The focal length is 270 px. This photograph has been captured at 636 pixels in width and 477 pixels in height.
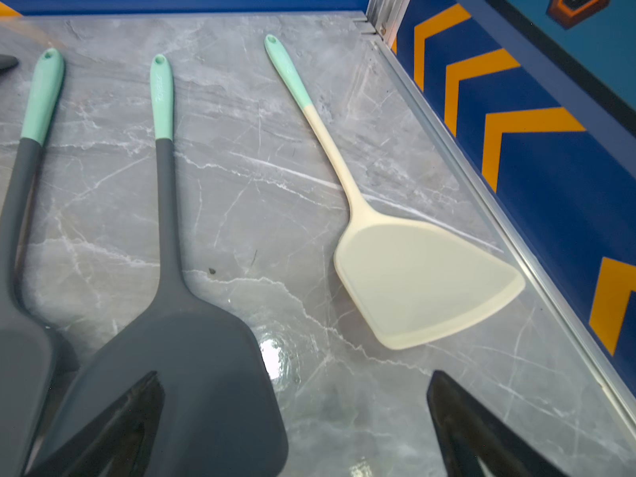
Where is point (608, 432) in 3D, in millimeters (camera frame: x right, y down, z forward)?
(177, 110, 182)

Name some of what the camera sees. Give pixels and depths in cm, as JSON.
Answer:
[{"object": "dark grey spatula", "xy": [191, 343], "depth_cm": 14.2}, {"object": "green handle", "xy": [289, 73], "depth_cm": 26.5}]

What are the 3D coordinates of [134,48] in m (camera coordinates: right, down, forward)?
(-0.186, -0.180, 0.251)

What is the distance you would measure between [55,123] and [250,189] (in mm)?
166

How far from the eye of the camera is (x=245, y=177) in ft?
0.688

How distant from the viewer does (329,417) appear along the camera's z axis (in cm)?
15.2

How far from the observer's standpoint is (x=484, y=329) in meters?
0.195

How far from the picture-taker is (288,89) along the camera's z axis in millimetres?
269

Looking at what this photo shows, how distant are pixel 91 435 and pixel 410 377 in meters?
0.159

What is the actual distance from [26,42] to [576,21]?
486 millimetres

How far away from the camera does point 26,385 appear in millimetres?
118

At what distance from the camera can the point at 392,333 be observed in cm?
13.3

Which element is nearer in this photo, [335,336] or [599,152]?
[335,336]

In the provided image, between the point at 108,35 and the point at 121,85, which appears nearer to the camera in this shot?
the point at 121,85

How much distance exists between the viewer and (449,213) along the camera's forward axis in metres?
0.236

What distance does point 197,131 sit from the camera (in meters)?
0.221

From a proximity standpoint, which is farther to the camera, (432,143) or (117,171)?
(432,143)

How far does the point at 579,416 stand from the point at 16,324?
0.336 m
